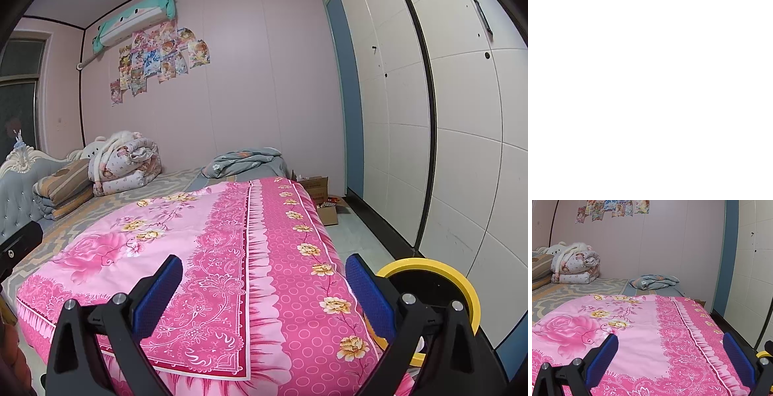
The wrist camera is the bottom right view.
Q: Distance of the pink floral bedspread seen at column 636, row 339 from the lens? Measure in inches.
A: ~18.4 in
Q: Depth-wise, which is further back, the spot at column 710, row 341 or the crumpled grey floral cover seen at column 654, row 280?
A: the crumpled grey floral cover seen at column 654, row 280
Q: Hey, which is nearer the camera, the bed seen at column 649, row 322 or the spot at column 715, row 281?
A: the bed seen at column 649, row 322
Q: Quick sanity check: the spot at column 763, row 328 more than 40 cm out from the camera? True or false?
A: true
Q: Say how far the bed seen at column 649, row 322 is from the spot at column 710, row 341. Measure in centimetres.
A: ~28.3 cm
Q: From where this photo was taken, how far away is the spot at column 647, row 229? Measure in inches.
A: ~66.0 in
